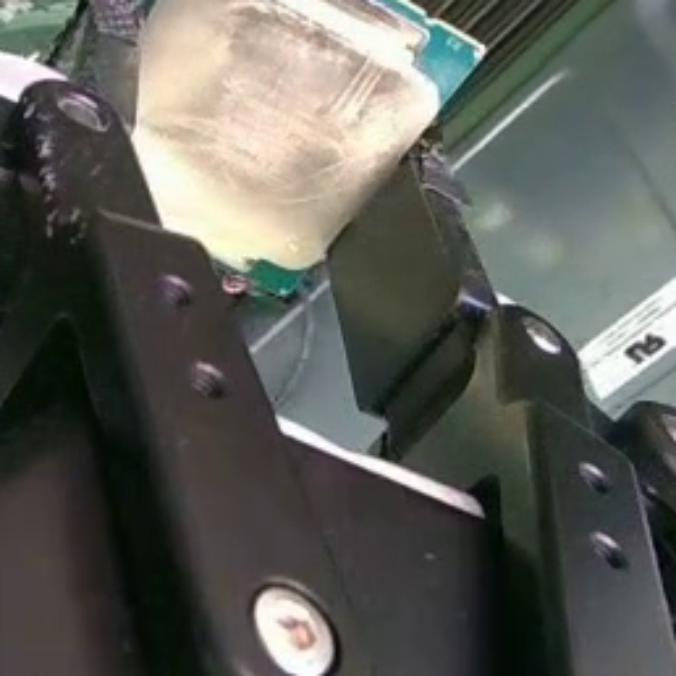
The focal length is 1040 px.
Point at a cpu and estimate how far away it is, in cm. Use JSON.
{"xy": [276, 127], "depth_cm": 14.6}
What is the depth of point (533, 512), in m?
0.09
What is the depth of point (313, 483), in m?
0.08
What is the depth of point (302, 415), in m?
0.33
